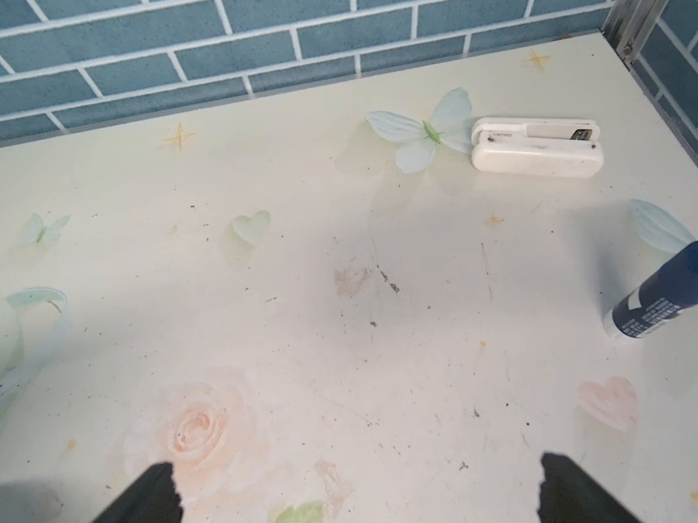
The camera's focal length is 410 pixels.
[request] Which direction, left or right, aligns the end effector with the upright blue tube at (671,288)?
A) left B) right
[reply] B) right
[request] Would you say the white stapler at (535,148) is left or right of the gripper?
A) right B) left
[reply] A) right
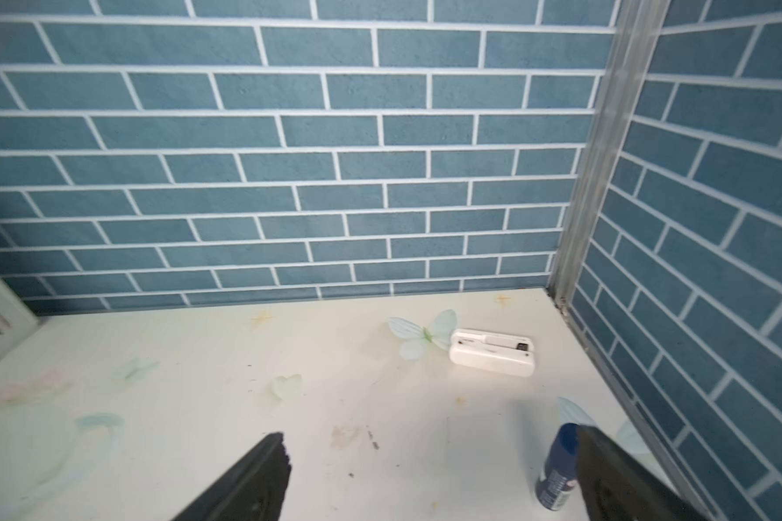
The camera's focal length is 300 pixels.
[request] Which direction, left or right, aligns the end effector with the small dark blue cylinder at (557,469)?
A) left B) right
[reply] B) right
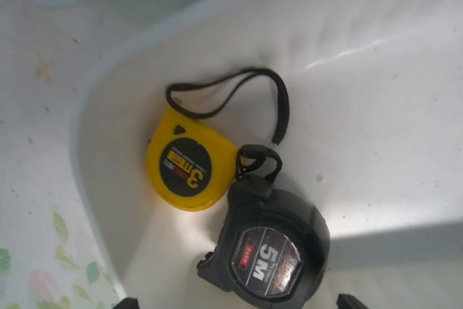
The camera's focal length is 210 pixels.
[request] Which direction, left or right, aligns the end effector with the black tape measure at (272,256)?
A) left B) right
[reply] B) right
